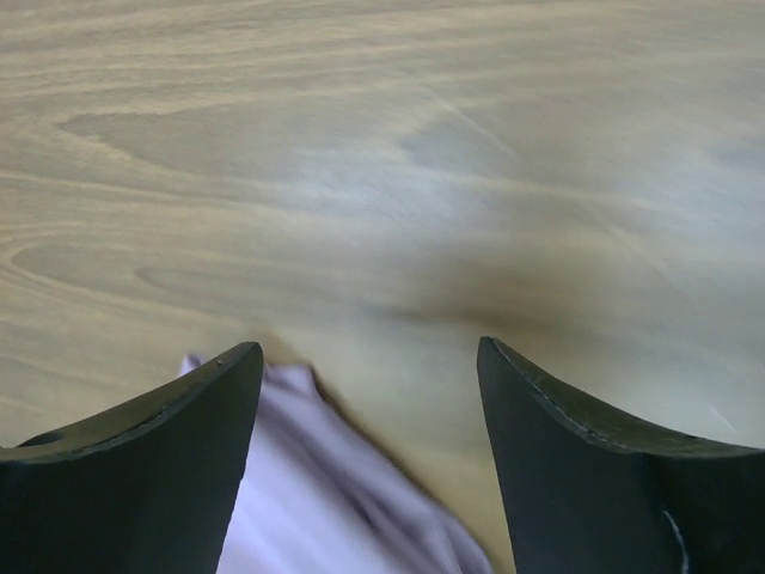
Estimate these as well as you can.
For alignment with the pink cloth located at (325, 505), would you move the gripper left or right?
Left

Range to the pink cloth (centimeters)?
About 20.6 centimetres

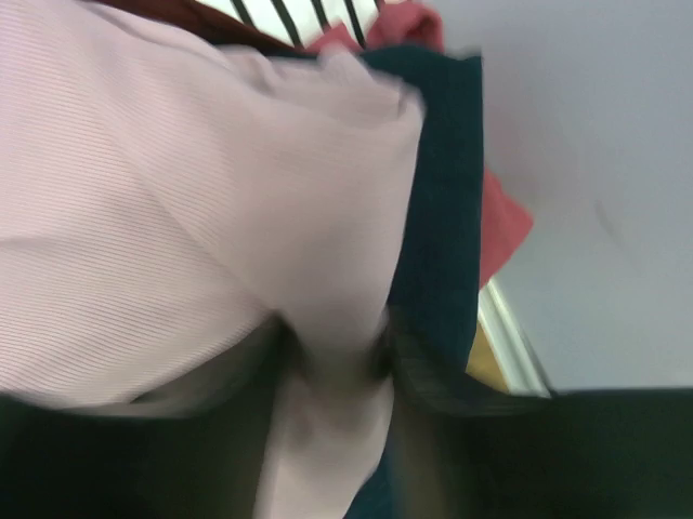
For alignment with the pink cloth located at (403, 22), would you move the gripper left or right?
Right

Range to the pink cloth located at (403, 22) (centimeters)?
About 20.8 centimetres

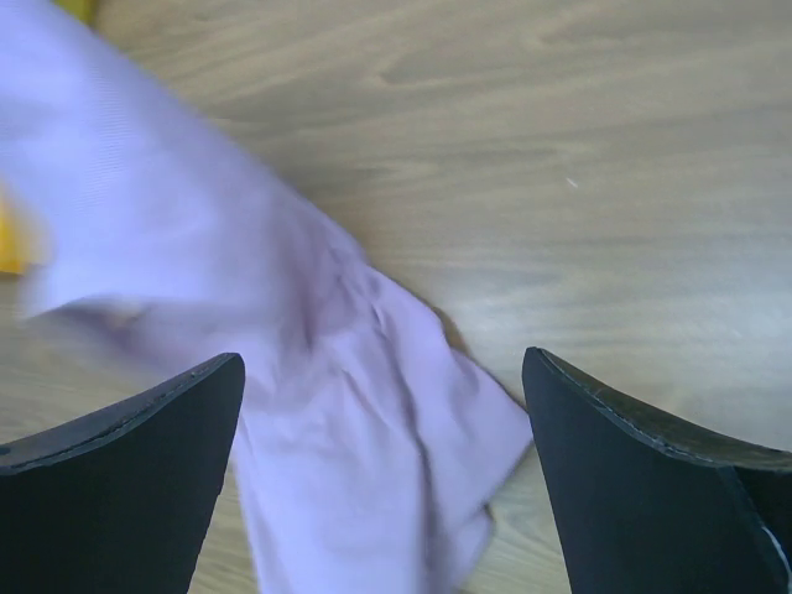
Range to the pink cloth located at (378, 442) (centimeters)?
About 28.9 centimetres

